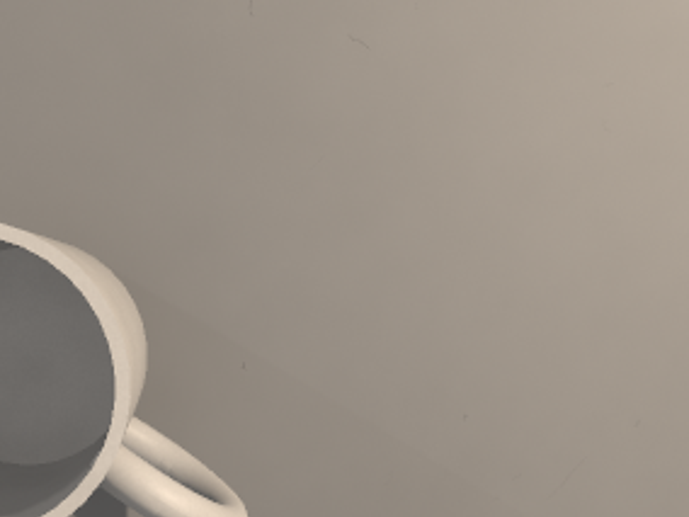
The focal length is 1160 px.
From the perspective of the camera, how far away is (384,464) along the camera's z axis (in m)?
0.33

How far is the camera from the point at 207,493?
28.0cm

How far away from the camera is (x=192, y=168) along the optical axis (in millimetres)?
323

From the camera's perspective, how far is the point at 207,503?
244mm
